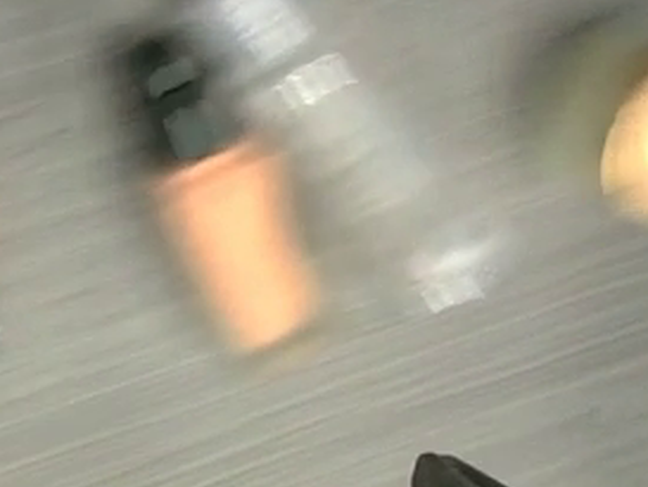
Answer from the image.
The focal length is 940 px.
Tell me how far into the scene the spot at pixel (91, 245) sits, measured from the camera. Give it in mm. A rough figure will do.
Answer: 272 millimeters
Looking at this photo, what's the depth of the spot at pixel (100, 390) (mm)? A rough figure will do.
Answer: 287 millimeters
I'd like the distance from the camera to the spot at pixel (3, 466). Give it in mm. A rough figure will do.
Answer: 280 millimeters
